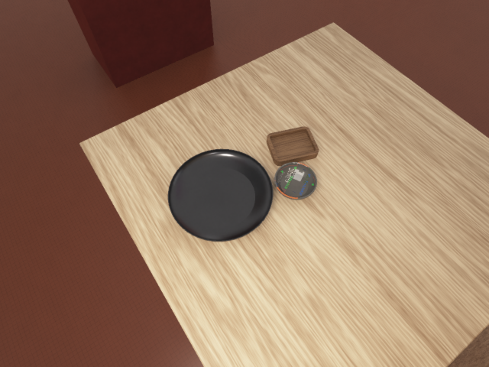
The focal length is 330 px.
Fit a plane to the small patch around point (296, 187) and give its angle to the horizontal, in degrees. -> 0 deg
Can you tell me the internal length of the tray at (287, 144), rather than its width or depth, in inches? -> 3.3 in
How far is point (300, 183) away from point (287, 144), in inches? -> 3.8 in
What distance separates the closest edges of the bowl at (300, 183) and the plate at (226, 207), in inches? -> 0.2 in
